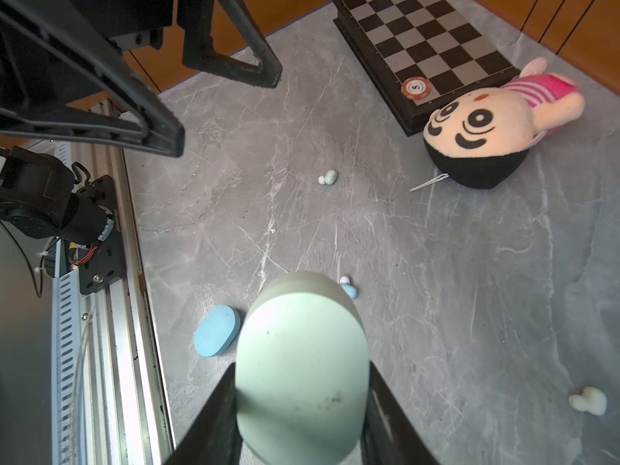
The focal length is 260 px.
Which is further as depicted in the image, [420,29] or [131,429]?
[420,29]

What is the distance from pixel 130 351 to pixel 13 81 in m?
0.351

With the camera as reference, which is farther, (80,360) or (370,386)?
(80,360)

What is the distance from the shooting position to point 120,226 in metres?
0.421

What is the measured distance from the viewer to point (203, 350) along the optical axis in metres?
0.308

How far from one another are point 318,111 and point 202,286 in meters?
0.323

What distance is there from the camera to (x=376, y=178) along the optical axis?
1.246 ft

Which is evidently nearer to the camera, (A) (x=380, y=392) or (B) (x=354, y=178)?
(A) (x=380, y=392)

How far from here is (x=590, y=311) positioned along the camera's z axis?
0.933 ft

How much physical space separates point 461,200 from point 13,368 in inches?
26.06

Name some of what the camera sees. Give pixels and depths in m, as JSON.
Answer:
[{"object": "mint charging case", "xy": [301, 362], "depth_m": 0.075}]

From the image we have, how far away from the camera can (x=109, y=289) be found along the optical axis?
1.268ft

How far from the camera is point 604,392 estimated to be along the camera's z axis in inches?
10.26

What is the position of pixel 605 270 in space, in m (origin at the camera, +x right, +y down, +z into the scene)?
(0.321, 0.038, 0.296)

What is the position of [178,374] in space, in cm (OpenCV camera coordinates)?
(-16.5, 16.5, 32.6)

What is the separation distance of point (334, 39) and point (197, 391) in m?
0.597

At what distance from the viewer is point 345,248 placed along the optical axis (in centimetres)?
34.9

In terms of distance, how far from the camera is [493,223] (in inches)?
13.07
